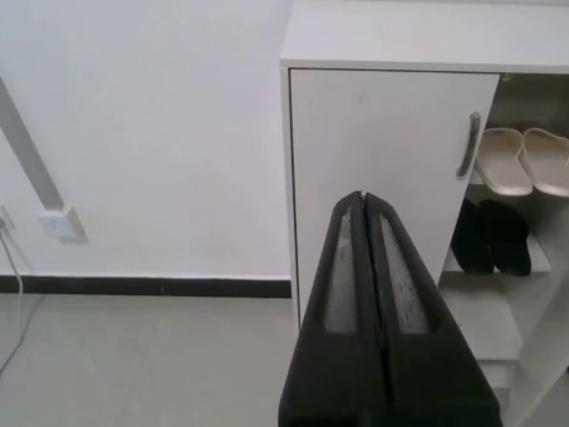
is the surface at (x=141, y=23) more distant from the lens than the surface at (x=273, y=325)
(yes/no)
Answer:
no
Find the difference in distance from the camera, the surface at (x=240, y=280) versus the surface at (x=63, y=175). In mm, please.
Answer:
168mm
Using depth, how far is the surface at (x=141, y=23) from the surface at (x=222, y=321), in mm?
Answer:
707mm
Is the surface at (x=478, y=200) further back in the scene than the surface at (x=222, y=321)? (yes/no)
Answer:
no
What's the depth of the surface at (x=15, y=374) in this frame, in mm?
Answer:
1039mm
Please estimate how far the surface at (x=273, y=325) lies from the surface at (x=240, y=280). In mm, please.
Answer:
144mm
